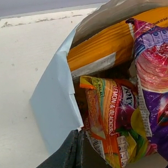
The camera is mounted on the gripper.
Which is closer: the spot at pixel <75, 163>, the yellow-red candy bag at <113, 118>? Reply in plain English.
The spot at pixel <75, 163> is nearer the lens.

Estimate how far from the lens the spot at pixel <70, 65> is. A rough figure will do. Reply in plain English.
About 19 cm from the camera.

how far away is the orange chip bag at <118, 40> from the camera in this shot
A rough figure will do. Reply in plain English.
Roughly 20 cm from the viewpoint.

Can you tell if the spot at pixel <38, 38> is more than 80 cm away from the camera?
no

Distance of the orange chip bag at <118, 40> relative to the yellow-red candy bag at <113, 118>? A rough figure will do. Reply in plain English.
Approximately 7 cm.

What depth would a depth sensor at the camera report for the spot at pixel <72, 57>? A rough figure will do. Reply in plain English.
Depth: 19 cm.

